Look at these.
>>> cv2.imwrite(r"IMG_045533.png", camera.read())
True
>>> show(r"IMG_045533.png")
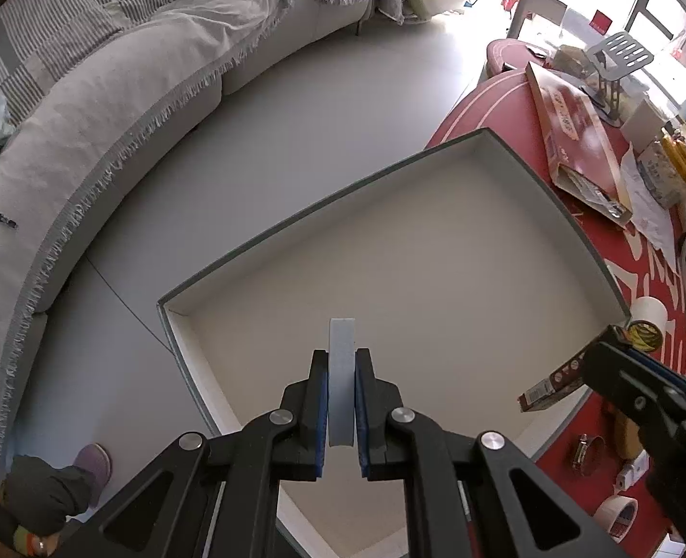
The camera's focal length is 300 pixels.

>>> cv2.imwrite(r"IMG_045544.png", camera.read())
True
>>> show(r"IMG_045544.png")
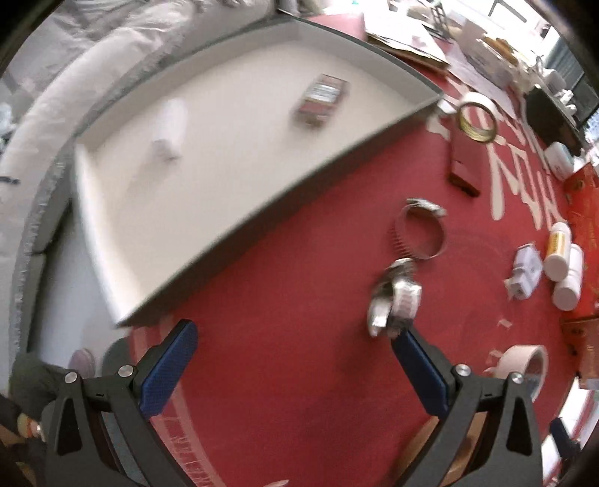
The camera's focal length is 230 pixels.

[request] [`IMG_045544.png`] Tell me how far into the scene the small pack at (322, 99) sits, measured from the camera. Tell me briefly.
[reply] That's 14 centimeters.
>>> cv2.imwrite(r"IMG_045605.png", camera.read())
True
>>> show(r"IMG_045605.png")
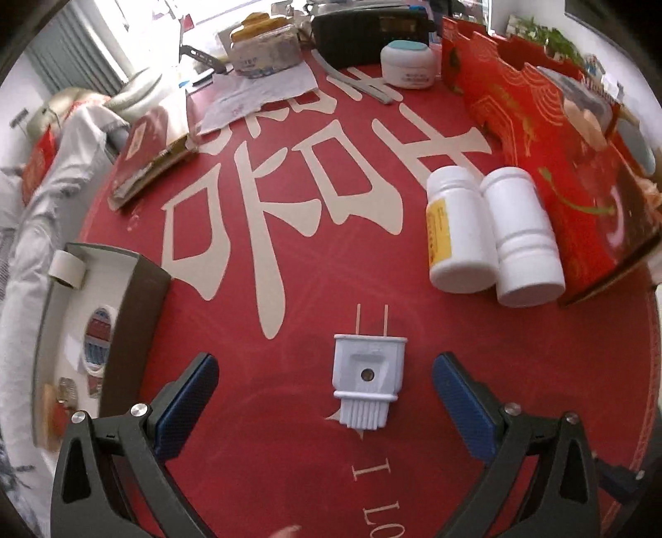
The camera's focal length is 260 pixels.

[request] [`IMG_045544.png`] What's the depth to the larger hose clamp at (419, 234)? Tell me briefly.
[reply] Roughly 13 centimeters from the viewpoint.
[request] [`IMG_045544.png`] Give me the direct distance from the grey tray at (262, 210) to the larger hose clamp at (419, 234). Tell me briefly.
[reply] About 10 centimeters apart.
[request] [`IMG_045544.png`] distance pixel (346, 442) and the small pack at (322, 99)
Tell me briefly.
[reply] Approximately 22 centimeters.
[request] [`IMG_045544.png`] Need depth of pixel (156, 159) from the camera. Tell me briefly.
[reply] It's 14 centimeters away.
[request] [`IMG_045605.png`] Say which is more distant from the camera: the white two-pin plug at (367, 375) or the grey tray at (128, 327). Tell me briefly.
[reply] It's the grey tray.
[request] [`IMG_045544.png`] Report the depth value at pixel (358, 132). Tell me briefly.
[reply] It's roughly 14 centimeters from the lens.
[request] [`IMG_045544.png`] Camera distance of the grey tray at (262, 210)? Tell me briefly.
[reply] Maybe 9 centimeters.
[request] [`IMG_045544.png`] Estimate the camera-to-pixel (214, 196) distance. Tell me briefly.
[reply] It's 13 centimeters away.
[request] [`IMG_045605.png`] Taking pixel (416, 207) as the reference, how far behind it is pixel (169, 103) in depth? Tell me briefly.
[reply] Just about 15 centimeters.
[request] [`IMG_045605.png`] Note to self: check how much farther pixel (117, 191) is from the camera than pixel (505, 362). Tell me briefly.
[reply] By about 10 centimeters.
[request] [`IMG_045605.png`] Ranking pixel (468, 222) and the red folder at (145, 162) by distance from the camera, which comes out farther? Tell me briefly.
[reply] My answer is the red folder at (145, 162).
